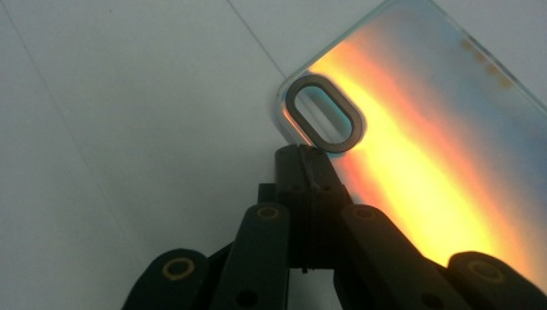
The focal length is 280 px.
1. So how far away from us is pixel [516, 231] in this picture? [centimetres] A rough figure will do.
10cm
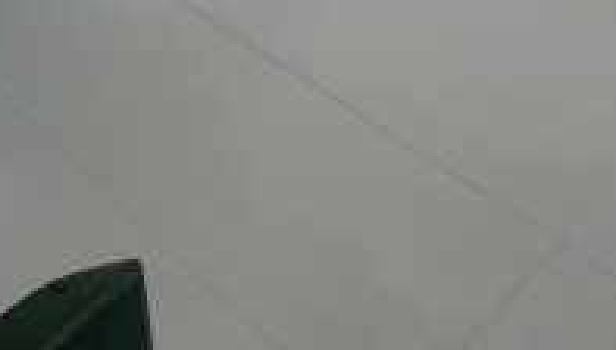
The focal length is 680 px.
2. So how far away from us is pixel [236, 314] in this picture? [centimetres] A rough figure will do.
24cm
